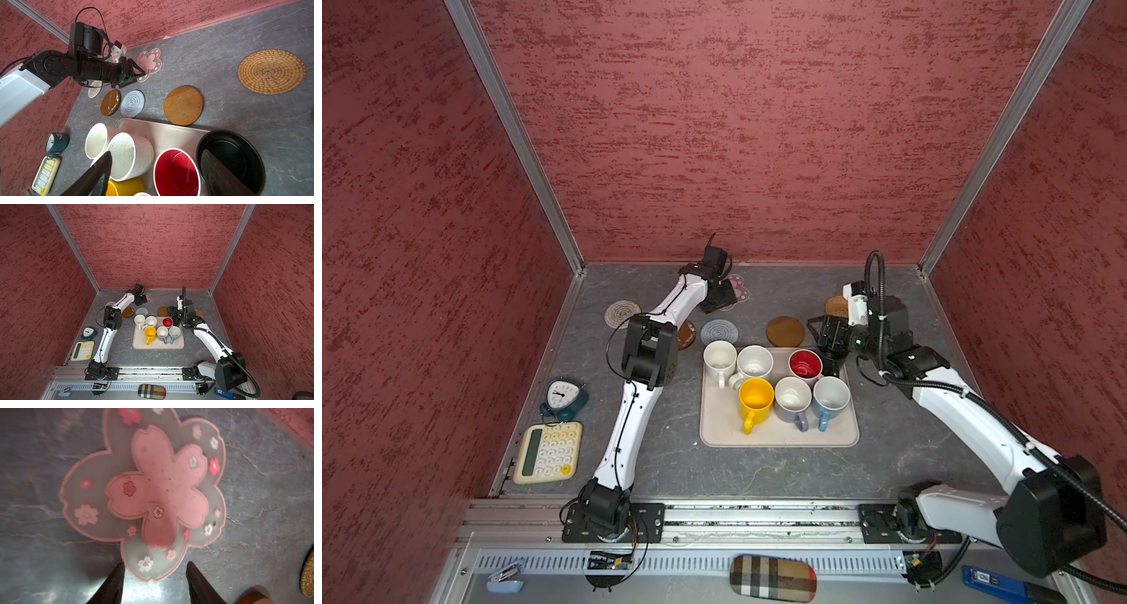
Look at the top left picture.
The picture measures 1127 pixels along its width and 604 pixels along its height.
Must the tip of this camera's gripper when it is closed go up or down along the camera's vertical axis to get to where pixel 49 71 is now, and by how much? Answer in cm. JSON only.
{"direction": "up", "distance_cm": 9.7}

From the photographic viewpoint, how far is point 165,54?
43.4cm

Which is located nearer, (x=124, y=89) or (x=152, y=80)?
(x=152, y=80)

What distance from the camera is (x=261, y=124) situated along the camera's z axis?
22.3 cm

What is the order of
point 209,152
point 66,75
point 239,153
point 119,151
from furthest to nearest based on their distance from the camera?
point 119,151 → point 66,75 → point 239,153 → point 209,152

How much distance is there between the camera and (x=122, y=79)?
0.342 metres

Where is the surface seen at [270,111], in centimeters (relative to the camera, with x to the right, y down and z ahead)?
(23.6, 3.0, 22.4)

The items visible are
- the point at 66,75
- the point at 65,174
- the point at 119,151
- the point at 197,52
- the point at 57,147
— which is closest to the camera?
the point at 66,75

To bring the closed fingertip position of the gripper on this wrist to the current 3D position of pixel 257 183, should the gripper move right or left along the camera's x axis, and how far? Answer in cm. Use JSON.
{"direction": "right", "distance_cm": 13.0}

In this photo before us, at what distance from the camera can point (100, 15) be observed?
0.477m

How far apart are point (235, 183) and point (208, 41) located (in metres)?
0.388

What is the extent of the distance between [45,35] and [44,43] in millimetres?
39

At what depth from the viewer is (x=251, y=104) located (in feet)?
0.798

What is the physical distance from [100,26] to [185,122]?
22.45 inches

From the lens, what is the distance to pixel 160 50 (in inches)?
18.02

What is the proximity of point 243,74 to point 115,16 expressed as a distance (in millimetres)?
509

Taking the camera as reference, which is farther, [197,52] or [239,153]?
[197,52]

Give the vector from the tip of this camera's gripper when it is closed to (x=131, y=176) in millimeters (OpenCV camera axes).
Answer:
(-50, 106, 135)

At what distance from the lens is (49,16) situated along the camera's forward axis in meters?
0.551

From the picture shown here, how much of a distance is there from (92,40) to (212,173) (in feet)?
1.079

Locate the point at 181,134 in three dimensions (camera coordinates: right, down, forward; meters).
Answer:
(0.071, 0.095, 0.286)

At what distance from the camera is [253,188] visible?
0.470 ft

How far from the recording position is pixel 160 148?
0.986 ft

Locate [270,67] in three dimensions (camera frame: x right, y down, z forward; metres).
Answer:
(0.262, -0.060, 0.247)

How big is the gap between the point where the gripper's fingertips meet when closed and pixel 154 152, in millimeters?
232

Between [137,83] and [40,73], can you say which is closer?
[40,73]

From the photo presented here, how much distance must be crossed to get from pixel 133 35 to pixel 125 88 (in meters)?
0.254
